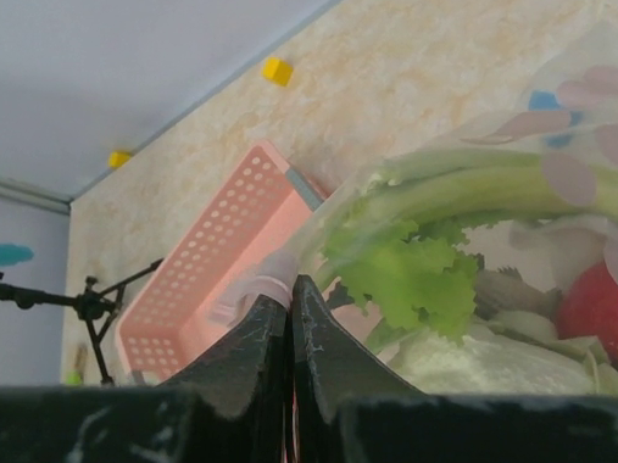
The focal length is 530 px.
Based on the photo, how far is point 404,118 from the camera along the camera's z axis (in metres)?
0.53

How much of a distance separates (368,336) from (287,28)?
58.2cm

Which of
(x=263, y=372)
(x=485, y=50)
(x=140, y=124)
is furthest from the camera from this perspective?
(x=140, y=124)

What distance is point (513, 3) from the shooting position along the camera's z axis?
475mm

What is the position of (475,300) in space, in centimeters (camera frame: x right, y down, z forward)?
(6.4, 2.6, 20.3)

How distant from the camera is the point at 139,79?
754 mm

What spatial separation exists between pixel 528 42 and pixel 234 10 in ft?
1.22

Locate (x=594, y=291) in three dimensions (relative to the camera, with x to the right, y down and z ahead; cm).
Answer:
(11.7, 2.5, 21.7)

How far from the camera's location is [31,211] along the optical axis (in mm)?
971

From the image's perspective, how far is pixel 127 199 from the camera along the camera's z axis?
83.8cm

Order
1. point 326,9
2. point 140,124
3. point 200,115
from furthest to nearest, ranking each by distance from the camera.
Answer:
point 140,124 > point 200,115 > point 326,9

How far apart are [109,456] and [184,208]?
0.72m

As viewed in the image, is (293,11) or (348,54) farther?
(293,11)

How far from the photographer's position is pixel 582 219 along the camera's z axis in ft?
0.73

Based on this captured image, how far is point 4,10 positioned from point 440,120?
1.736ft

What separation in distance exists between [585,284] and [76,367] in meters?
0.77

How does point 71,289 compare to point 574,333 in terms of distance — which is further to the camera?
point 71,289

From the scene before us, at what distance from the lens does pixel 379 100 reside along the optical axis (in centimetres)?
55.1

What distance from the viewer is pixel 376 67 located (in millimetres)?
566

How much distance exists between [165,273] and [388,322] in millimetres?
447

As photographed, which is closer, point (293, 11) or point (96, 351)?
point (293, 11)

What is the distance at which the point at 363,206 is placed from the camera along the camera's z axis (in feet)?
0.64

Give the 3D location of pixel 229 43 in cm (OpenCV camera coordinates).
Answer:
(-10.9, -25.8, 71.2)
